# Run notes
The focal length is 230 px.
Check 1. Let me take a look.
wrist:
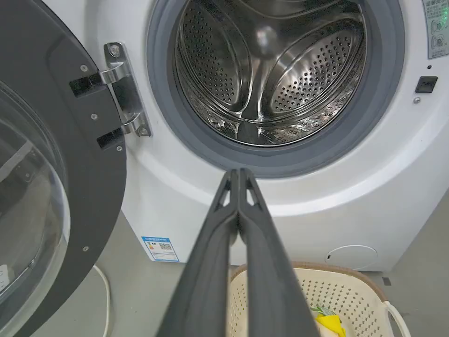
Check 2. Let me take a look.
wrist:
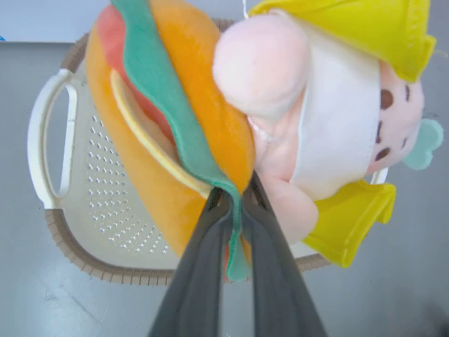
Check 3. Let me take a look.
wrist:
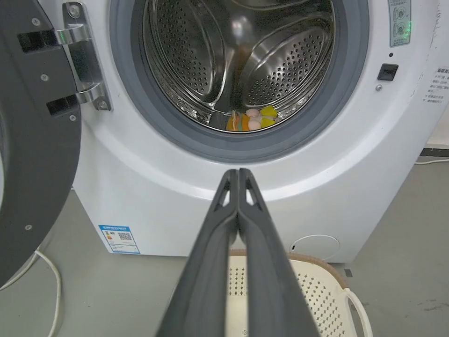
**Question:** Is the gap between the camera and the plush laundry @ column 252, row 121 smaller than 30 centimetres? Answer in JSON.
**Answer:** {"estimate": false}

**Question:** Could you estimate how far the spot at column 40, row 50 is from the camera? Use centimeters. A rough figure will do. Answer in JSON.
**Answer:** {"estimate_cm": 26}

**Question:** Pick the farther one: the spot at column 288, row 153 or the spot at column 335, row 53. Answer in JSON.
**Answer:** {"estimate": "spot at column 288, row 153"}

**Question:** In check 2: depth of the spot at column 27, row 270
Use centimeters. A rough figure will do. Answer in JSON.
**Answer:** {"estimate_cm": 33}

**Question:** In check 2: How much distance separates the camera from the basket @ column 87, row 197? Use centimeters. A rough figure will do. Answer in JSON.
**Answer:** {"estimate_cm": 24}

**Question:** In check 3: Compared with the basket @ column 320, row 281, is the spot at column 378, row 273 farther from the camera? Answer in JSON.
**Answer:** {"estimate": true}

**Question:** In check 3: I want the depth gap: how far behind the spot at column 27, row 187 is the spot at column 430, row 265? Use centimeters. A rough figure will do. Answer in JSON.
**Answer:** {"estimate_cm": 27}

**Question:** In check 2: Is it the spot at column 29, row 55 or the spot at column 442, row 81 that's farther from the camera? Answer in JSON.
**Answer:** {"estimate": "spot at column 442, row 81"}

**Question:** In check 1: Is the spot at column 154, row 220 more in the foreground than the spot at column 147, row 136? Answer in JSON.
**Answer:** {"estimate": false}

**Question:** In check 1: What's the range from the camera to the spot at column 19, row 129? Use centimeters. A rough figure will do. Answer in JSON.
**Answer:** {"estimate_cm": 25}

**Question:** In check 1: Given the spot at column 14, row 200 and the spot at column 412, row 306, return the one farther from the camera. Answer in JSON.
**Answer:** {"estimate": "spot at column 412, row 306"}

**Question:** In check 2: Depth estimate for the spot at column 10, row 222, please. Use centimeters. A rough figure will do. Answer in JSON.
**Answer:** {"estimate_cm": 33}

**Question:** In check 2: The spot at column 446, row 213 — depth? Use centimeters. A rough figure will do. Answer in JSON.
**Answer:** {"estimate_cm": 41}

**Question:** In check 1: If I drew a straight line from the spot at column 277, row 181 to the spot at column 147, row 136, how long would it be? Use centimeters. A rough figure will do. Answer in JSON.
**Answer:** {"estimate_cm": 24}

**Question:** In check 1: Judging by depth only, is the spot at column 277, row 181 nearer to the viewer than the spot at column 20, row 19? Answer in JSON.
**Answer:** {"estimate": false}

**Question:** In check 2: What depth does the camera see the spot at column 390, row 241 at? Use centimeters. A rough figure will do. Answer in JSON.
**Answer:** {"estimate_cm": 39}

